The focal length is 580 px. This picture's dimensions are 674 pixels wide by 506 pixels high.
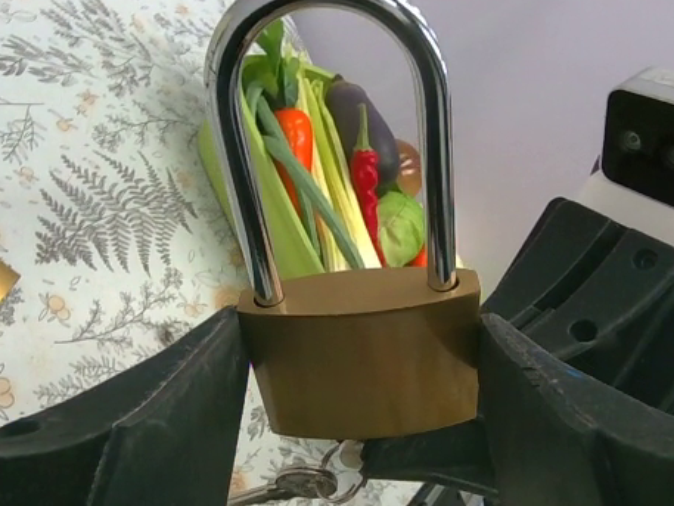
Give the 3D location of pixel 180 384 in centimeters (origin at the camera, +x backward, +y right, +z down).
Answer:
(-9.8, -2.6, 2.2)

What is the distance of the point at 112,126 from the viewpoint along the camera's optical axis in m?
0.461

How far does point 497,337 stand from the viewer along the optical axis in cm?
12.5

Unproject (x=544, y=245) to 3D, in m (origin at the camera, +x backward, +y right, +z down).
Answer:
(-0.206, 0.075, -0.003)

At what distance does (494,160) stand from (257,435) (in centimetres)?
50.5

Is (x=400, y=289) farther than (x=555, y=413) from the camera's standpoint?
Yes

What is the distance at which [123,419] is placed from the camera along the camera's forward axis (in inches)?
3.21

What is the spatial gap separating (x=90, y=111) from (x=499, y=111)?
1.711 feet

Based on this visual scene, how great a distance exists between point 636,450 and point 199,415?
0.245 ft

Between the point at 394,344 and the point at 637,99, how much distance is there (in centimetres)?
14.2

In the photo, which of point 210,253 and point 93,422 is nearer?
point 93,422

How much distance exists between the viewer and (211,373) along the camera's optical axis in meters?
0.115

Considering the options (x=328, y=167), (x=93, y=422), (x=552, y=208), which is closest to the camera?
(x=93, y=422)

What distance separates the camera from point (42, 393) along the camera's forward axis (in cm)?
32.8

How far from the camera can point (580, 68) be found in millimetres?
714

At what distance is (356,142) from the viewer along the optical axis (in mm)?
594

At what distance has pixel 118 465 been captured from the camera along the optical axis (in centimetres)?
7.5

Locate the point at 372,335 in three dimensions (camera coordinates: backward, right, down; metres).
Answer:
(-0.126, 0.008, 0.018)

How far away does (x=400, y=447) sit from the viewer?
163 mm

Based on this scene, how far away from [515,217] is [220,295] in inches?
17.72

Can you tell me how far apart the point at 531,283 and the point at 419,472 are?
0.245 ft

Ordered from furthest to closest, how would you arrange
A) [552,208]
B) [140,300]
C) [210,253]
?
[210,253] > [140,300] > [552,208]

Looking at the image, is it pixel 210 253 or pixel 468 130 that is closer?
pixel 210 253
